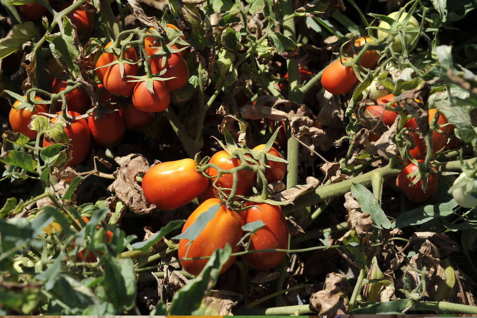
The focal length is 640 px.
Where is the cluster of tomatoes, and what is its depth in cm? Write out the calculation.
Location: (226, 216)
Edges: (148, 170), (287, 246)
Apparent size = √((287 − 148)² + (246 − 170)²) = 158 px
Actual size ≈ 14.3 cm
Depth = focal length × actual size ÷ apparent size = 640 × 14.3 ÷ 158 = 57.9 cm
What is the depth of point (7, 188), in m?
0.76
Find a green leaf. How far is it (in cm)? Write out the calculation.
Location: (199, 286)
Edges: (177, 315), (229, 246)
Apparent size = √((229 − 177)² + (315 − 246)²) = 86 px
Actual size ≈ 6.0 cm
Depth = focal length × actual size ÷ apparent size = 640 × 6.0 ÷ 86 = 44.7 cm
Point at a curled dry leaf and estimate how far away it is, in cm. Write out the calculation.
Location: (130, 184)
Edges: (126, 155), (134, 212)
Apparent size = √((134 − 126)² + (212 − 155)²) = 58 px
Actual size ≈ 5.6 cm
Depth = focal length × actual size ÷ apparent size = 640 × 5.6 ÷ 58 = 61.8 cm
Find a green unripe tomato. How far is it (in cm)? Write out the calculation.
Location: (396, 38)
Edges: (377, 26), (417, 35)
Apparent size = √((417 − 377)² + (35 − 26)²) = 41 px
Actual size ≈ 4.3 cm
Depth = focal length × actual size ÷ apparent size = 640 × 4.3 ÷ 41 = 67.1 cm
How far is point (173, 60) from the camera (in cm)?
61.2
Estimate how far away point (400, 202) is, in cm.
70.5
